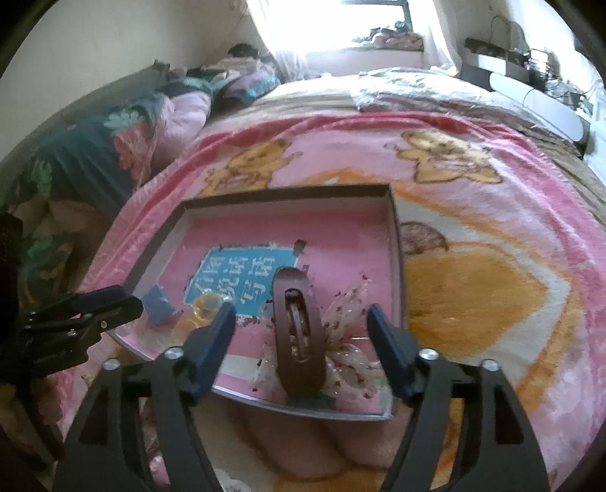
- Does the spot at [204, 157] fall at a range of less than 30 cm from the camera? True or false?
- False
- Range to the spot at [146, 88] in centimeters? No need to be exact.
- About 115 cm
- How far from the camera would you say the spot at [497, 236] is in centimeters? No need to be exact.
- About 19 cm
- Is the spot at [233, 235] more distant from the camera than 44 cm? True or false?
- False
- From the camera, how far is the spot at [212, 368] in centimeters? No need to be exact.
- About 8 cm
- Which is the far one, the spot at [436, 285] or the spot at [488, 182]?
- The spot at [488, 182]
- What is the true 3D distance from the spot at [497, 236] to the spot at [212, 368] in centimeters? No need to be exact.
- About 29 cm
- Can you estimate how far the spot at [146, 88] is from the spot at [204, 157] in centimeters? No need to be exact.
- About 151 cm
